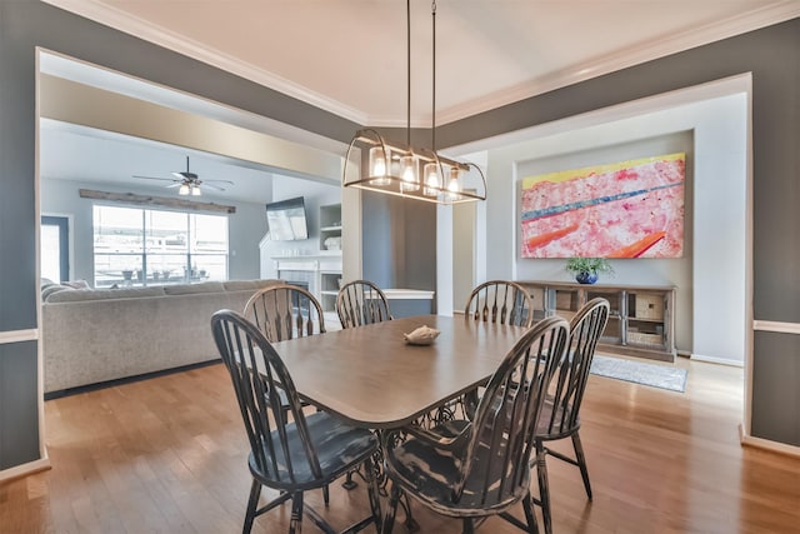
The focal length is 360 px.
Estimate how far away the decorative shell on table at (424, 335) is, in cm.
178.1
